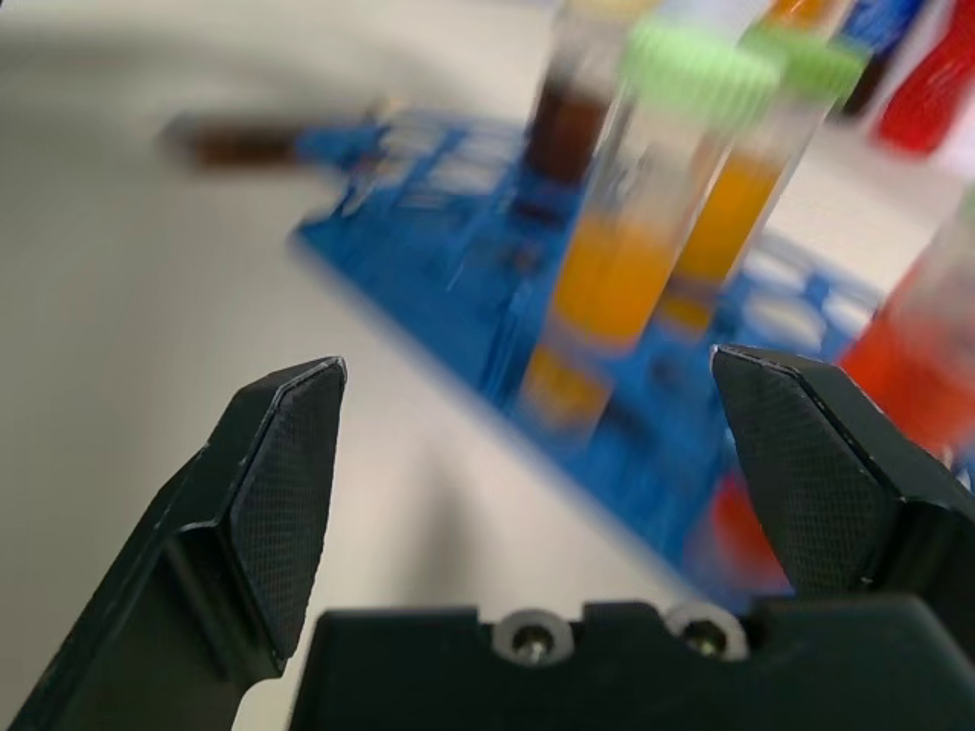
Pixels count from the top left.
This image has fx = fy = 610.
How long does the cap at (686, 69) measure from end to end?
My estimate is 33 mm.
